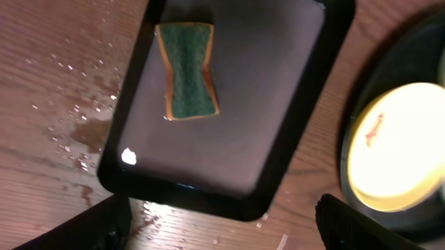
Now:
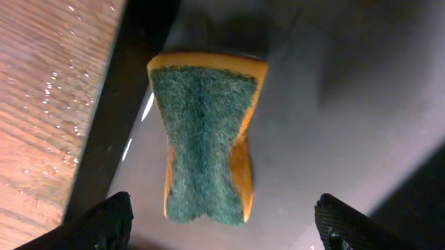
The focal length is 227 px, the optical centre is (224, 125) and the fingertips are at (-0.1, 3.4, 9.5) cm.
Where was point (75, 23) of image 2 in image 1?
[105, 15]
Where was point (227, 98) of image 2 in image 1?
[198, 36]
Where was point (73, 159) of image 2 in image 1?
[99, 104]
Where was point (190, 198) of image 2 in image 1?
[185, 100]
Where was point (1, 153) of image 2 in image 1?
[45, 107]
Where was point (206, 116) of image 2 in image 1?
[188, 50]
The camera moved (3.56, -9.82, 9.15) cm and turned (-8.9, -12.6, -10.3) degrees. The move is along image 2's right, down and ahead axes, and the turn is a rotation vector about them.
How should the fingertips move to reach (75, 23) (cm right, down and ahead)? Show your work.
In image 1: (105, 15)
Lens distortion: small
Without the rotation = (105, 15) rotated by (8.9, 12.6, 10.3) degrees = (179, -37)
Disparity in x = 179 - 75 = 104 px
Pixels from centre = 179 - 224 = -45 px
Depth = (focal length × move right - pixels from centre × move ahead) / disparity = (227 × 3.56 - (-45) × 9.15) / 104 = (808.12 - (-411.75)) / 104 = 1219.87 / 104 = 11.7 cm
Right of the camera = (x - centre x) × depth / focal length = (75 - 224) × 11.7 / 227 = -7.7 cm
Down from the camera = (y - centre y) × depth / focal length = (23 - 125) × 11.7 / 227 = -5.3 cm
Offset = (right, down, depth) - fingertips = (-7.7, -5.3, 11.7) - (-0.1, 3.4, 9.5) = (-7.6, -8.7, 2.2) cm
Is that point where the fingertips would close? no
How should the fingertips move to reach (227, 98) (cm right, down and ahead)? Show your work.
In image 1: (198, 36)
Lens distortion: small
Without the rotation = (198, 36) rotated by (8.9, 12.6, 10.3) degrees = (269, -7)
Disparity in y = -7 - 98 = -105 px
Pixels from centre = -7 - 125 = -132 px
Depth = (focal length × move down - pixels from centre × move ahead) / disparity = (227 × (-9.82) - (-132) × 9.15) / (-105) = (-2229.14 - (-1207.8)) / (-105) = -1021.34 / (-105) = 9.7 cm
Right of the camera = (x - centre x) × depth / focal length = (227 - 224) × 9.7 / 227 = 0.1 cm
Down from the camera = (y - centre y) × depth / focal length = (98 - 125) × 9.7 / 227 = -1.2 cm
Offset = (right, down, depth) - fingertips = (0.1, -1.2, 9.7) - (-0.1, 3.4, 9.5) = (0.2, -4.6, 0.2) cm
Is that point where the fingertips would close? no
